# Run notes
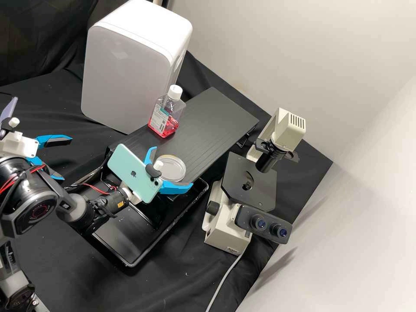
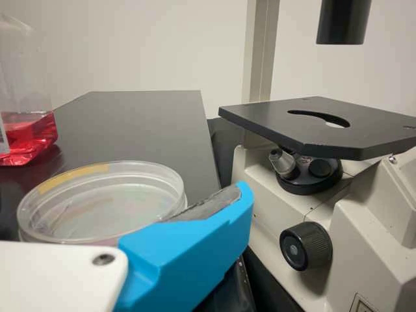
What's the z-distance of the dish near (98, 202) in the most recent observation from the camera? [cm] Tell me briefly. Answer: Roughly 20 cm from the viewpoint.
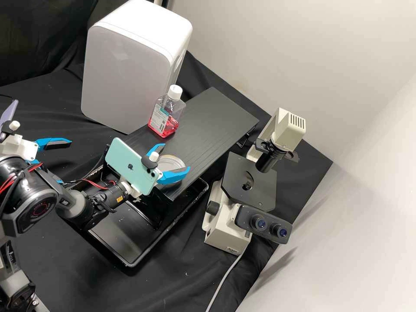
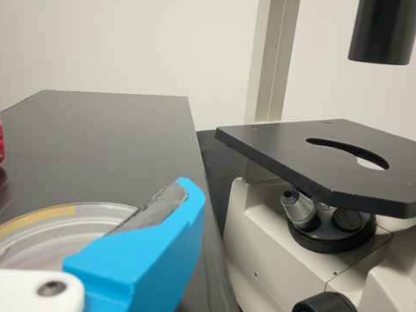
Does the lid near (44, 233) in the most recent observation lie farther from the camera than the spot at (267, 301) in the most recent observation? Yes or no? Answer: No.
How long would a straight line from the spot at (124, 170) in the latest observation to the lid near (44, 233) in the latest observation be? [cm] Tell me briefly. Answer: The distance is about 13 cm.
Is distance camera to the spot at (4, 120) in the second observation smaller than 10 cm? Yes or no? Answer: No.
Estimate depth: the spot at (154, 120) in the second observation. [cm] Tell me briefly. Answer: About 41 cm.
